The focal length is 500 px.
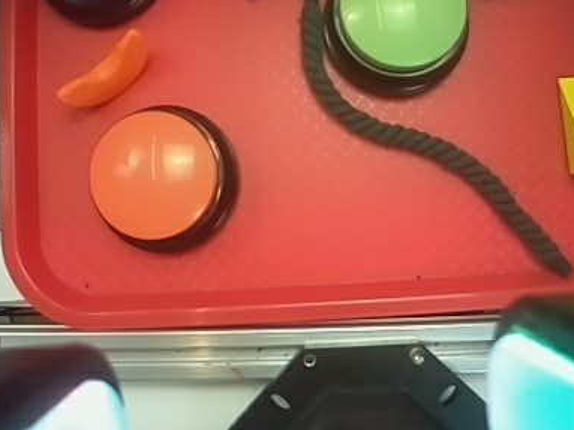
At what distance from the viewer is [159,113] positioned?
285 millimetres

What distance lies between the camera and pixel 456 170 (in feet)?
0.97

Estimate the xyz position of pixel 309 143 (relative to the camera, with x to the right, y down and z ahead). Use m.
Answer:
(0.014, -0.044, 0.305)

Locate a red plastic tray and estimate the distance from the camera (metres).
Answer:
(312,268), 0.308 metres

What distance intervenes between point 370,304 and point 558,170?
0.14 meters

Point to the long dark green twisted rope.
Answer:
(421, 140)

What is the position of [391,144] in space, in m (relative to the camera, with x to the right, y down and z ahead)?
(0.064, -0.043, 0.300)

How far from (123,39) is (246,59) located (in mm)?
74

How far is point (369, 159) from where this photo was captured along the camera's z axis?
0.30 metres

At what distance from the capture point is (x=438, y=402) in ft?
0.90

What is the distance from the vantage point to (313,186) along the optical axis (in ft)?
1.00

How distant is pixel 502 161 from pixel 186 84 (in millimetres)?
204

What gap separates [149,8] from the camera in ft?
1.04

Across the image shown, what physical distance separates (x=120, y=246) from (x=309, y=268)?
121 millimetres

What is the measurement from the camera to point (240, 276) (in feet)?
1.02

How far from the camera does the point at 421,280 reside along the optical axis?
30.3cm
